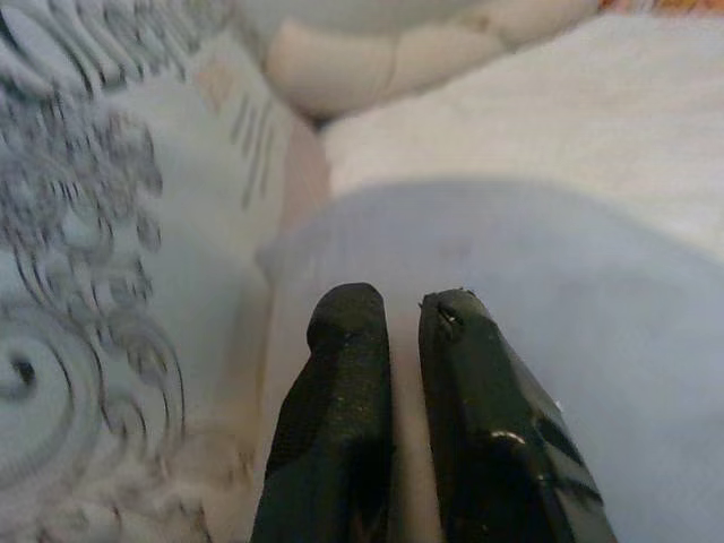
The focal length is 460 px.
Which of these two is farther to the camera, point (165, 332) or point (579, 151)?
point (579, 151)

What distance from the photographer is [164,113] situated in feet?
1.03

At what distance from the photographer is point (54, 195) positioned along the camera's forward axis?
0.19 m

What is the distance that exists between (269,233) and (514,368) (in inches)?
14.21

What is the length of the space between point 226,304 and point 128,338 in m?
0.09

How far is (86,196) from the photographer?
0.666 feet

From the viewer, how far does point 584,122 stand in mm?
606

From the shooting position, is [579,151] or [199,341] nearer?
[199,341]

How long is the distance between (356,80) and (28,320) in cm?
86.1

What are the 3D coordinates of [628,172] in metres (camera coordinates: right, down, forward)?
(0.275, -0.107, 0.483)

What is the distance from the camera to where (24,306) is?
152 millimetres

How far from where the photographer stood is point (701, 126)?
513 mm

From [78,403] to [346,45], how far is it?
2.938ft

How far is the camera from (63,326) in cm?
16.1

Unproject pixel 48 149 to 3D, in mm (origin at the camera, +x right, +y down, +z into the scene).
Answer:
(-136, -53, 196)

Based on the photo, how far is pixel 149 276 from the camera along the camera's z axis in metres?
0.22

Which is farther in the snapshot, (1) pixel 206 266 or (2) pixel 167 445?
(1) pixel 206 266

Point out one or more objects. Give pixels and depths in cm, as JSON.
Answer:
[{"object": "cream cushion", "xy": [375, 55], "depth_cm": 90.8}]
